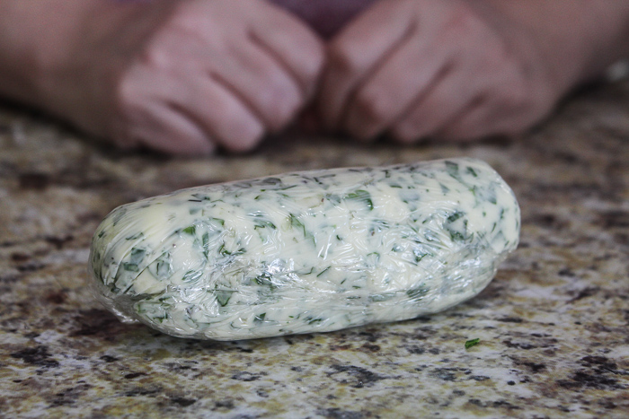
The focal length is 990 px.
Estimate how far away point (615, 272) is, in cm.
35.6
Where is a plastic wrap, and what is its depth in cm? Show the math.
Pixel: (305, 248)
Edge pixels: (93, 277), (518, 223)
Span in pixels = √((518 - 93)² + (277 - 223)²) = 428 px
True span ≈ 13.3 cm
Depth = focal length × true span / span in pixels = 990 × 13.3 / 428 = 30.8 cm
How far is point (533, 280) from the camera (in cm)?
35.1
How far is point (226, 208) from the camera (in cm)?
30.1
